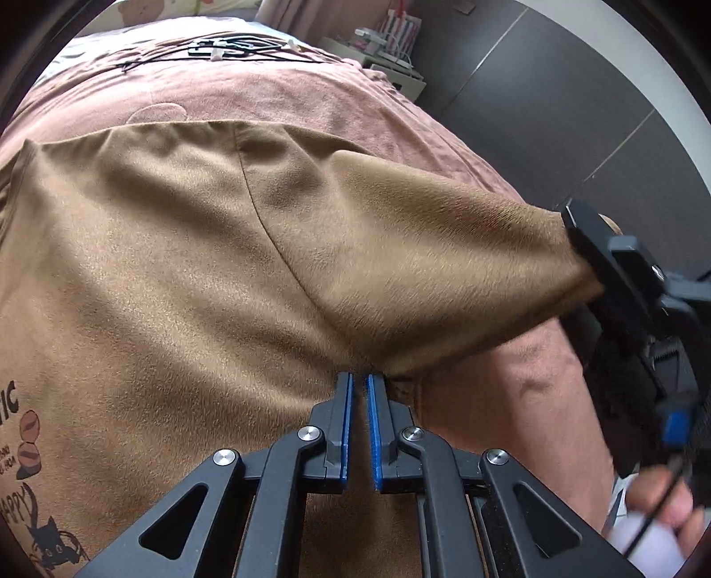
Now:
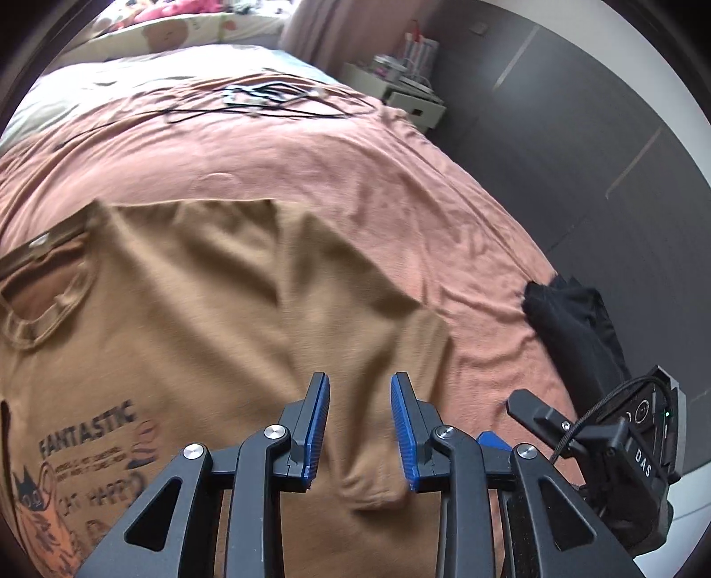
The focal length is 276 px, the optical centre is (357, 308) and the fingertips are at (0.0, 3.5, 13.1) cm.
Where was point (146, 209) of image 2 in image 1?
[73, 143]
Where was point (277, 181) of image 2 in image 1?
[230, 108]
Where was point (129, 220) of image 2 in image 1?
[53, 157]
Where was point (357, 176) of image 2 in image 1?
[329, 106]
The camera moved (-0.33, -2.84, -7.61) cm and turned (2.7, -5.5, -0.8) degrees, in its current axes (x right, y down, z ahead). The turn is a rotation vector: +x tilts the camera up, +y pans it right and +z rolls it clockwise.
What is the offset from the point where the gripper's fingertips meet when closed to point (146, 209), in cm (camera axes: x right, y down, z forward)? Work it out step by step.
Match in image 1: (73, 143)
Lens distortion: too large to triangulate
Depth ≈ 18.7 cm
Right of the camera ≈ -19.6 cm
Down from the camera ≈ -9.1 cm
Offset = (right, down, depth) - fingertips = (-19.6, -9.1, 18.7) - (0.0, 3.5, 13.1) = (-19.6, -12.6, 5.6) cm
Would closing now pinch that exact spot? no
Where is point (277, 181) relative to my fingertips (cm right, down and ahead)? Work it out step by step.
Match in image 1: (230, 108)
Lens distortion: too large to triangulate
Depth ≈ 26.0 cm
Right of the camera ≈ -8.5 cm
Down from the camera ≈ -13.4 cm
Offset = (right, down, depth) - fingertips = (-8.5, -13.4, 26.0) - (0.0, 3.5, 13.1) = (-8.5, -16.9, 12.9) cm
Would closing now pinch that exact spot? no
